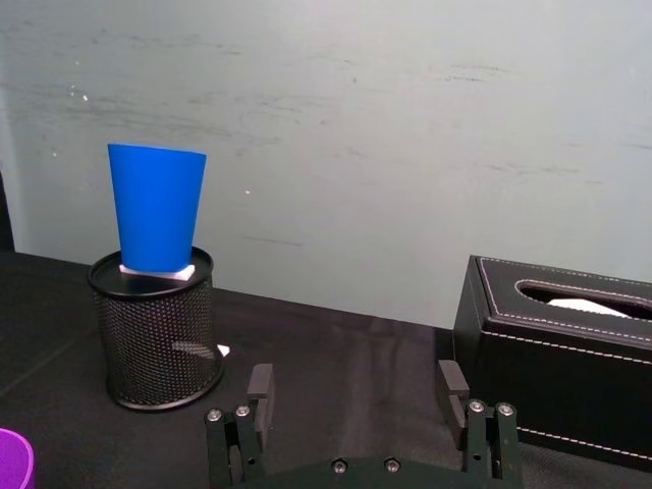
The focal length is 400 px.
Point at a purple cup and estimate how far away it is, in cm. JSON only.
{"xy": [18, 458], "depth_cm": 16.5}
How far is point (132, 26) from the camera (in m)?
0.681
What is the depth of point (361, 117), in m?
0.662
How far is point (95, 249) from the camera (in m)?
0.851
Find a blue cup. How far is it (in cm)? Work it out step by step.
Position in the image: (157, 180)
Edges: (146, 270), (157, 146)
Apparent size = sqrt((157 - 146)^2 + (270 - 146)^2) = 124 px
Actual size ≈ 8.1 cm
Depth = focal length * actual size / apparent size = 400 * 8.1 / 124 = 26.1 cm
